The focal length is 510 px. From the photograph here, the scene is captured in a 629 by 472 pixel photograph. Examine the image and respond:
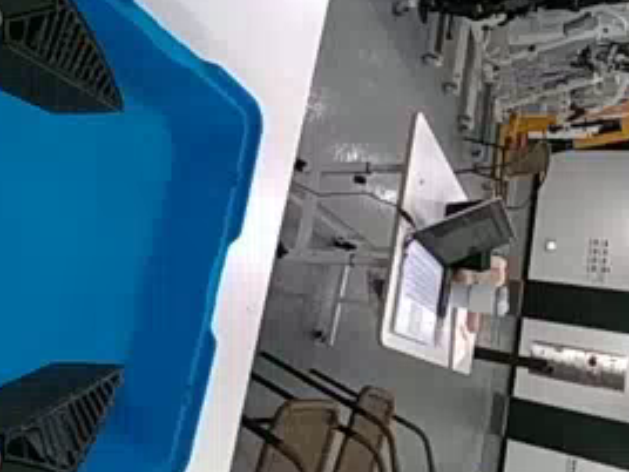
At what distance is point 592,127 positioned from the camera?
5855 mm

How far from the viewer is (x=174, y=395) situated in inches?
15.76

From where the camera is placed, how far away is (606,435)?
829.4cm

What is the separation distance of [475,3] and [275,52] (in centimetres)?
303.3

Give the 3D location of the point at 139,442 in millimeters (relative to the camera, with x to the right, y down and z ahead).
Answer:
(-140, 165, 402)

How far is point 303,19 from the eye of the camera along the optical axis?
63.8cm

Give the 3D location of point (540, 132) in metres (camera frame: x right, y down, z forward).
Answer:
(2.797, -1.281, 6.359)

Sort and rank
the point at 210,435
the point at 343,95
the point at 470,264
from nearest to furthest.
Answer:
the point at 210,435, the point at 470,264, the point at 343,95

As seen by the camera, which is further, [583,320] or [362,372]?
[583,320]

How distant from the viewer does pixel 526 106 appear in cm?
625.8

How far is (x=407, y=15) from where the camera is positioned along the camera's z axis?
10.443 ft

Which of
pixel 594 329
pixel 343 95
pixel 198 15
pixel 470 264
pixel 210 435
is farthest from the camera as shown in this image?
pixel 594 329

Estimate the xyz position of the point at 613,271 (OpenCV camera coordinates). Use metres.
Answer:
(4.819, 0.568, 8.304)

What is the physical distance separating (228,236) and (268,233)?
0.190 metres

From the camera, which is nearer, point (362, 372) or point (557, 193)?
point (362, 372)

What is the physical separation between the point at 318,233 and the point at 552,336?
7599 mm

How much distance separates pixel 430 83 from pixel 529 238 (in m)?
6.033

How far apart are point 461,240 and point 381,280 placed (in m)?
0.354

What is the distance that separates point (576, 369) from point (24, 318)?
956.1 cm

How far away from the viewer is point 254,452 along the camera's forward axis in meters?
2.095

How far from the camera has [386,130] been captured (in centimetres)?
307.0

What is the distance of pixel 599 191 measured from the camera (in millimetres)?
8553

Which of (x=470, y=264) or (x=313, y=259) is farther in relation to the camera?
(x=470, y=264)
